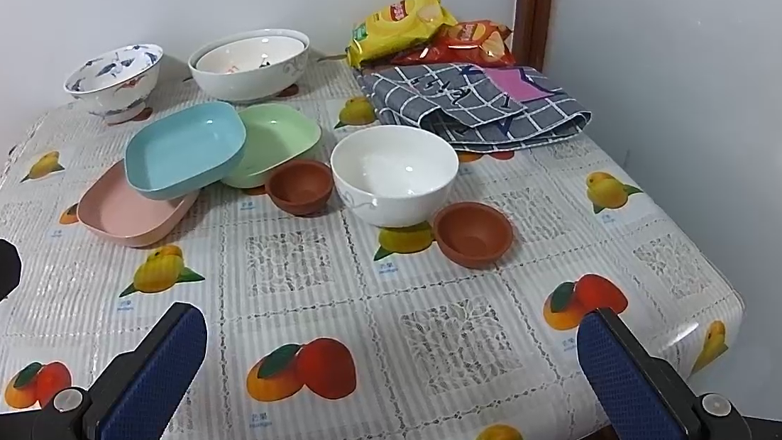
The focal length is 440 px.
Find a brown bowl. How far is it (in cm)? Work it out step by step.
Pixel: (472, 233)
Edge pixels: (446, 206), (498, 258)
Span in pixels = √((498 − 446)² + (258 − 206)²) = 74 px
Actual span ≈ 6.8 cm
Depth = focal length × actual span / span in pixels = 440 × 6.8 / 74 = 40.4 cm
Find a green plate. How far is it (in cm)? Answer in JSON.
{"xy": [279, 133], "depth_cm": 55.4}
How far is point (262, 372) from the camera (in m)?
0.300
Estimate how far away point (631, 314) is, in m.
0.335
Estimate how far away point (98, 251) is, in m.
0.385
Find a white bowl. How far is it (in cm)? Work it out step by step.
Pixel: (393, 175)
Edge pixels: (333, 173), (453, 179)
Span in pixels = √((453 − 333)² + (179 − 173)²) = 120 px
Actual span ≈ 11.6 cm
Depth = focal length × actual span / span in pixels = 440 × 11.6 / 120 = 42.5 cm
